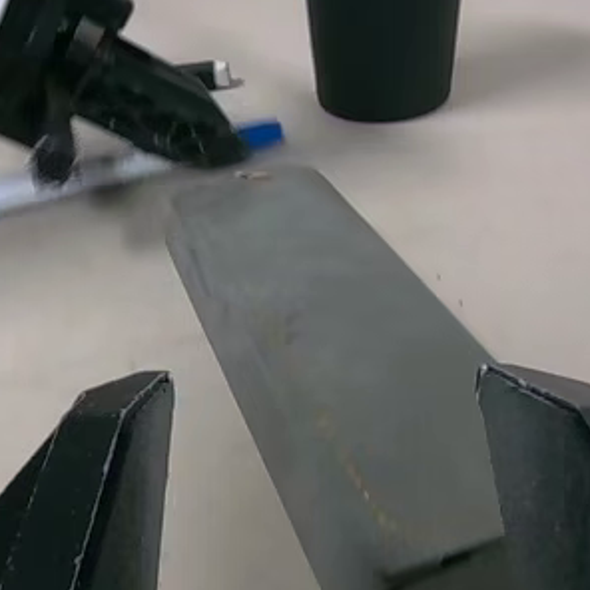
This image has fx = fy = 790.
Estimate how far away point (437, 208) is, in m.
0.28
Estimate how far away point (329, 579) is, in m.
0.14
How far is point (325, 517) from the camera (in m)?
0.15
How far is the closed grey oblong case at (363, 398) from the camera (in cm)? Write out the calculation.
Real size ≈ 5.6 cm
Opposite edges: (257, 446), (479, 346)
Size in the image = √((479 − 257)² + (446 − 346)²) = 243 px
Distance from the camera = focal length × real size ÷ size in the image = 790 × 5.6 ÷ 243 = 18.2 cm
